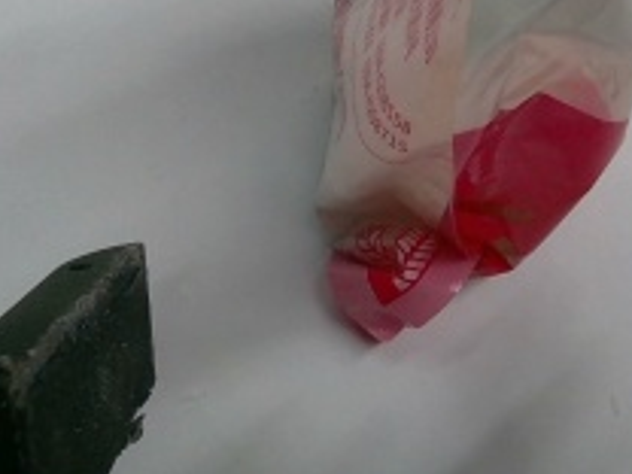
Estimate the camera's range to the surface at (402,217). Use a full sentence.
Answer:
The depth at the surface at (402,217) is 130 mm.
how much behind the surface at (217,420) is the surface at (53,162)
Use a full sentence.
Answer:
The depth of the surface at (53,162) exceeds that of the surface at (217,420) by 33 mm.
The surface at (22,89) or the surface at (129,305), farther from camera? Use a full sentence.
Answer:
Of the surface at (22,89) and the surface at (129,305), the one with the larger depth is the surface at (22,89).
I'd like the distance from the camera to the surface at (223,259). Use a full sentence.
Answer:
Relative to the camera, the surface at (223,259) sits at a depth of 155 mm.
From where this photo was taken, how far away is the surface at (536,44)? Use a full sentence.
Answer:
Seen from the camera, the surface at (536,44) lies at a depth of 79 mm.
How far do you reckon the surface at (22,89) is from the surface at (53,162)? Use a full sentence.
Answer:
The segment joining the surface at (22,89) and the surface at (53,162) has a length of 28 mm.
